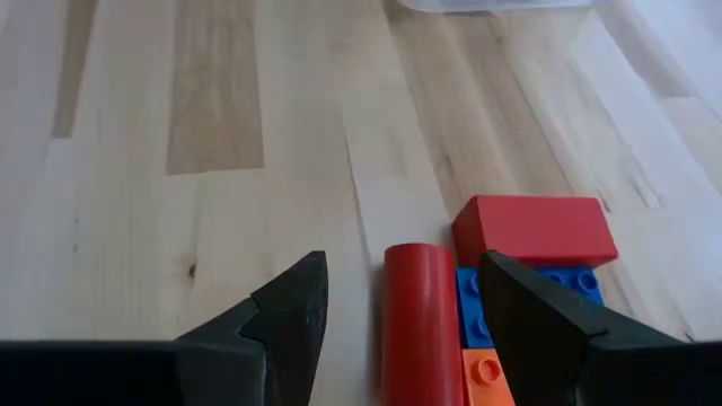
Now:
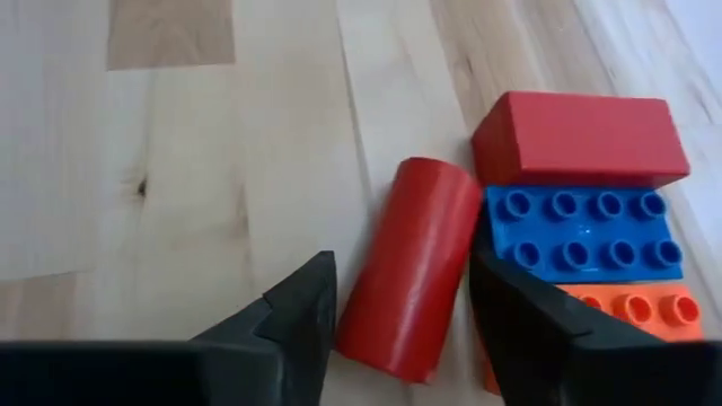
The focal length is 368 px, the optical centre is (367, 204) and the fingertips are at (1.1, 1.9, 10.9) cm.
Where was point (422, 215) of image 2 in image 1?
[414, 286]
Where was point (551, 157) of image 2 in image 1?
[509, 245]
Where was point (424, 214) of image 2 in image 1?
[416, 285]
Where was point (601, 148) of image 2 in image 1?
[547, 238]
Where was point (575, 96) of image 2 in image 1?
[528, 197]
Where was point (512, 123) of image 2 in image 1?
[479, 220]
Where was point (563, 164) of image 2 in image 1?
[517, 251]
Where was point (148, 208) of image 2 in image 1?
[196, 285]
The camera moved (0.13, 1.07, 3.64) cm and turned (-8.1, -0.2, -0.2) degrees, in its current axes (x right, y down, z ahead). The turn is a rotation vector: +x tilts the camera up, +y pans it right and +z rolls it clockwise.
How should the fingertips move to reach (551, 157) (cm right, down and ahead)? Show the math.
Same point in image 1: (509, 245)
Lens distortion: small
With the camera's turn undone = (509, 245) rotated by (8.1, 0.2, 0.2) degrees = (510, 193)
Disparity in x = 510 - 551 = -41 px
Pixels from centre = 510 - 367 = 143 px
Depth = (focal length * move right - pixels from centre * move ahead) / disparity = (368 * 0.13 - 143 * 3.64) / (-41) = (47.84 - 520.52) / (-41) = -472.68 / (-41) = 11.5 cm
Right of the camera = (x - centre x) * depth / focal length = (551 - 367) * 11.5 / 368 = 5.8 cm
Down from the camera = (y - centre y) * depth / focal length = (157 - 204) * 11.5 / 368 = -1.5 cm
Offset = (right, down, depth) - fingertips = (5.8, -1.5, 11.5) - (1.1, 1.9, 10.9) = (4.7, -3.4, 0.6) cm
Would closing now pinch that exact spot? no
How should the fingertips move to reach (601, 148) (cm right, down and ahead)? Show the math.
Same point in image 1: (547, 238)
Lens distortion: small
With the camera's turn undone = (547, 238) rotated by (8.1, 0.2, 0.2) degrees = (548, 187)
Disparity in x = 548 - 601 = -53 px
Pixels from centre = 548 - 367 = 181 px
Depth = (focal length * move right - pixels from centre * move ahead) / disparity = (368 * 0.13 - 181 * 3.64) / (-53) = (47.84 - 658.84) / (-53) = -611 / (-53) = 11.5 cm
Right of the camera = (x - centre x) * depth / focal length = (601 - 367) * 11.5 / 368 = 7.3 cm
Down from the camera = (y - centre y) * depth / focal length = (148 - 204) * 11.5 / 368 = -1.8 cm
Offset = (right, down, depth) - fingertips = (7.3, -1.8, 11.5) - (1.1, 1.9, 10.9) = (6.2, -3.7, 0.6) cm
Would closing now pinch that exact spot? no
